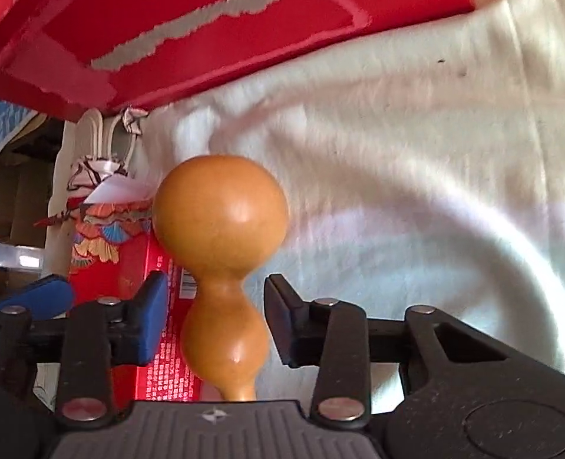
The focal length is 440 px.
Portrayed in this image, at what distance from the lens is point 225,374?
140 millimetres

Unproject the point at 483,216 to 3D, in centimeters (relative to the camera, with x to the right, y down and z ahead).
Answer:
(7.5, -0.3, 15.1)

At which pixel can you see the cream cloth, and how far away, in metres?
(483,144), 0.155 metres

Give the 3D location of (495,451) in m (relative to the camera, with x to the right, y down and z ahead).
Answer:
(0.030, 0.031, 0.050)

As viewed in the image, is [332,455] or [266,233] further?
[266,233]

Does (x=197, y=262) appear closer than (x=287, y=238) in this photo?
Yes

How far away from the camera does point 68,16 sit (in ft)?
0.531

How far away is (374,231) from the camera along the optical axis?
18.0 cm

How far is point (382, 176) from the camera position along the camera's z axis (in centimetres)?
17.7

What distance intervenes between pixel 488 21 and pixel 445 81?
0.032m

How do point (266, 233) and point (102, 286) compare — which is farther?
point (102, 286)

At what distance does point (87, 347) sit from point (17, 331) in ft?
0.055

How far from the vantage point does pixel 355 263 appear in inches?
7.24

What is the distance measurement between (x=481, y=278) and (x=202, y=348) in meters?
0.102

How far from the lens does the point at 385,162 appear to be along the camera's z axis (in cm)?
17.6

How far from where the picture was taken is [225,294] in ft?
0.476

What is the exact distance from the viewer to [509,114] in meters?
0.149

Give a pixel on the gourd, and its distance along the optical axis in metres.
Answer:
(221,276), 0.145 metres

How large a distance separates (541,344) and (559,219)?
0.144ft
